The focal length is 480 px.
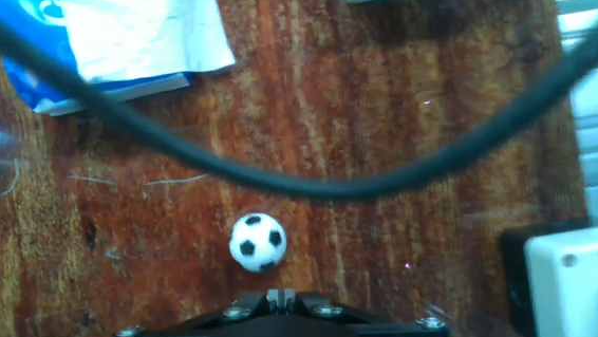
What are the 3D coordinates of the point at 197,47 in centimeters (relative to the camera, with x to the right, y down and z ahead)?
(-6.4, -7.6, 29.9)

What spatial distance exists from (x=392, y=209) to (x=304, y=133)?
0.258 feet

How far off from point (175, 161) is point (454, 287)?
0.678ft

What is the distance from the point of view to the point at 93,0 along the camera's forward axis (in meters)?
0.262

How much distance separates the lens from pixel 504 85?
32.7 cm

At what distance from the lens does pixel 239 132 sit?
1.041ft

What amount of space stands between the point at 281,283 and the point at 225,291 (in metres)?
0.038

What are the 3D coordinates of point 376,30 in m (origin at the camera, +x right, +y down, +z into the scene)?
(0.052, -0.093, 0.321)

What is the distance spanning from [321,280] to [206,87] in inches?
5.94

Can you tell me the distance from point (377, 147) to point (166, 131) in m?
0.141

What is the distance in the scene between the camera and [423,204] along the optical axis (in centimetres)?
32.6

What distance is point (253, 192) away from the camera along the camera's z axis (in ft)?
1.049

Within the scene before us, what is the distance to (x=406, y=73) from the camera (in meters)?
0.323

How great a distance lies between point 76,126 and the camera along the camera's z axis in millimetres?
310

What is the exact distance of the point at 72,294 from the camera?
312 millimetres

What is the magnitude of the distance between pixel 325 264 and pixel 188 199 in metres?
0.102

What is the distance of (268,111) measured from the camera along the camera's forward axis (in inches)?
12.52

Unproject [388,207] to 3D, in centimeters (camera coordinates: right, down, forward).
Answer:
(6.1, 2.7, 32.5)
